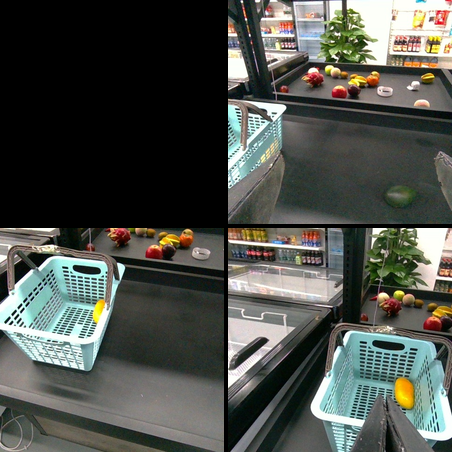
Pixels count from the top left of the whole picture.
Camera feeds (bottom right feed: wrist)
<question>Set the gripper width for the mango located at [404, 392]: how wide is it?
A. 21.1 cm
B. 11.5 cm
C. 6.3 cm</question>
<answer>C</answer>
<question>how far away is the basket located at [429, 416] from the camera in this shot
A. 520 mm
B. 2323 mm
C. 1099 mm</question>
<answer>A</answer>
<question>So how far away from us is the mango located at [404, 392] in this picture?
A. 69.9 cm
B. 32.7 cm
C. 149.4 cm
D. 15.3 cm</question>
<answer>A</answer>
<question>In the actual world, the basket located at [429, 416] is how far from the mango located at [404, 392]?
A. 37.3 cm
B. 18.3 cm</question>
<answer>B</answer>
